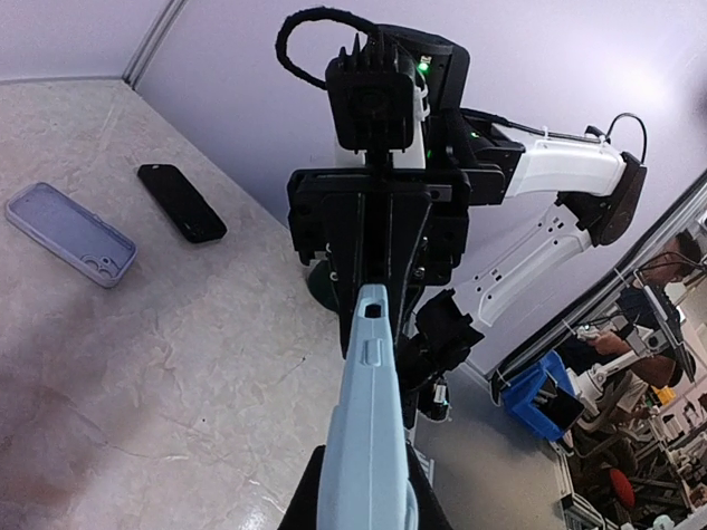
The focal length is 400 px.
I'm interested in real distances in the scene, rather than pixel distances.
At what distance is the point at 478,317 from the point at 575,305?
335 millimetres

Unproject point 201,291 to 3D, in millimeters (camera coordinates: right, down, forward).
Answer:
(-175, 31, 432)

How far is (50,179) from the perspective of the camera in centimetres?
36.3

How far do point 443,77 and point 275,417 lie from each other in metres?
0.34

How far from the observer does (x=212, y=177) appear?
627 millimetres

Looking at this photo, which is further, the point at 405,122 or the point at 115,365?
the point at 115,365

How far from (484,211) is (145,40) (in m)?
0.77

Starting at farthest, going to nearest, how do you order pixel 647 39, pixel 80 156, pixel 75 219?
1. pixel 647 39
2. pixel 80 156
3. pixel 75 219

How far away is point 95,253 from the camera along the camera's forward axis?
347mm

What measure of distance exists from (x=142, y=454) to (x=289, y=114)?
1.993ft

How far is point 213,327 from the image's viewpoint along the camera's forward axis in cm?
40.7

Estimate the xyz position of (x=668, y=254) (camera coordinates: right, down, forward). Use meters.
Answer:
(0.626, -0.020, 0.610)

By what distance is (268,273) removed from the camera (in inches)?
21.56

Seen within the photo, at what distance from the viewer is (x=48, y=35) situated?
1.397ft

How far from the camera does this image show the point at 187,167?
0.60 metres

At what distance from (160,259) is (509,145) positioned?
1.250 feet

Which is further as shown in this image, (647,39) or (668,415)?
(668,415)

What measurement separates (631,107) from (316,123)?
0.58 metres

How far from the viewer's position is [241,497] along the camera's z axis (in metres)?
0.28

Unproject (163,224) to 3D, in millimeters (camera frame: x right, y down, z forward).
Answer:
(-242, -51, 462)

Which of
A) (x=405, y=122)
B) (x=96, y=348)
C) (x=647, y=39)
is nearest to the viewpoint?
(x=405, y=122)

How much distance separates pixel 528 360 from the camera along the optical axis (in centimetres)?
74.6

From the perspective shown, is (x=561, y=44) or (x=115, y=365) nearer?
(x=115, y=365)
